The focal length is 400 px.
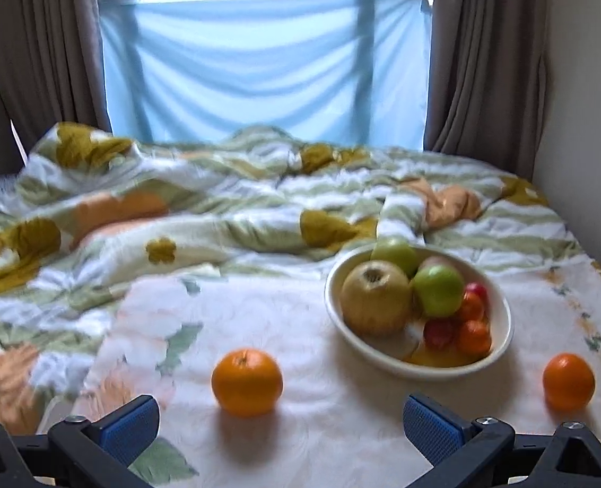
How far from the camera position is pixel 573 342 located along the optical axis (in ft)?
1.220

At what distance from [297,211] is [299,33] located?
913 mm

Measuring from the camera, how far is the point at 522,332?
0.386 m

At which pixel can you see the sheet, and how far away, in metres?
(333,432), 0.290 metres

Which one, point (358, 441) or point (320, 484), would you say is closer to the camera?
point (320, 484)

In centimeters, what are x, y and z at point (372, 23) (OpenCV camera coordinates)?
(28.4, -87.2, 136.1)

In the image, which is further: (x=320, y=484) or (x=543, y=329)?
(x=543, y=329)

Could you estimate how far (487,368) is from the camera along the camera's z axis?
345mm

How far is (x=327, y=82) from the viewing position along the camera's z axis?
58.69 inches

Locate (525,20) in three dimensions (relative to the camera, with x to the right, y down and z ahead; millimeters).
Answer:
(831, -871, 1126)

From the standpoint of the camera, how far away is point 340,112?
155.3cm

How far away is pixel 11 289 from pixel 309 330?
74.0 centimetres

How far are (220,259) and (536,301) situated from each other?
592 millimetres

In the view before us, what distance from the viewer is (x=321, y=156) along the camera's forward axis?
1.241 m

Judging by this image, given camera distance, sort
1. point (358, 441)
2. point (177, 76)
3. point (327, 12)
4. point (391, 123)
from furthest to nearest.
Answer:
point (391, 123)
point (177, 76)
point (327, 12)
point (358, 441)

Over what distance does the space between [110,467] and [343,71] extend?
1600 millimetres

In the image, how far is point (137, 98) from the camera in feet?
4.882

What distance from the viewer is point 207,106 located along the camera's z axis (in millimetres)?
1527
